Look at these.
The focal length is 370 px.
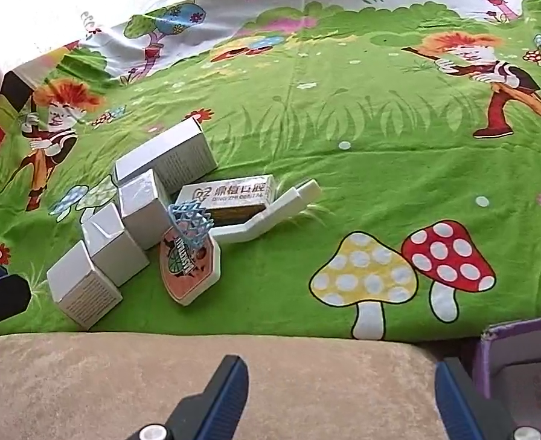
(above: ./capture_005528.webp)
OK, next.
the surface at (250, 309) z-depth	9.0 in
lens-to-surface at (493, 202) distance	9.0 in
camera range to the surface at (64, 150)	19.0 in
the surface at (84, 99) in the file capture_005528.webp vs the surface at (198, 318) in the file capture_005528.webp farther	The surface at (84, 99) in the file capture_005528.webp
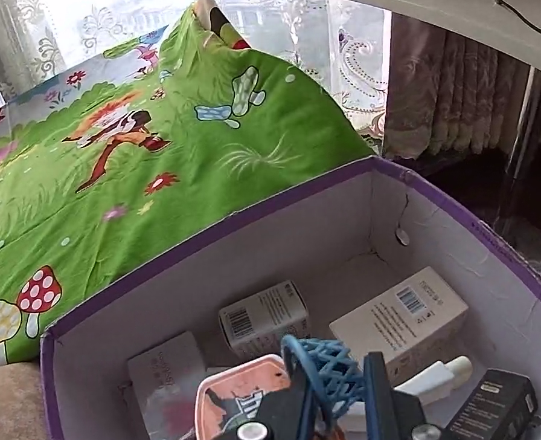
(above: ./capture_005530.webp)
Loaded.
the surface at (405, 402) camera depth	3.3 in
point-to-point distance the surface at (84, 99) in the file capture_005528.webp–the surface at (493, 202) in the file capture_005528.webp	23.7 in
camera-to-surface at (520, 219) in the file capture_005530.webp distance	38.6 in
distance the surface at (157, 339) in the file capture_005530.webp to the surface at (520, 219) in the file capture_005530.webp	44.0 in
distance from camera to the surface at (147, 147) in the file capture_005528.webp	12.3 in
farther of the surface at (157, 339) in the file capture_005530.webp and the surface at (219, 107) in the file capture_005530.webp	The surface at (219, 107) in the file capture_005530.webp
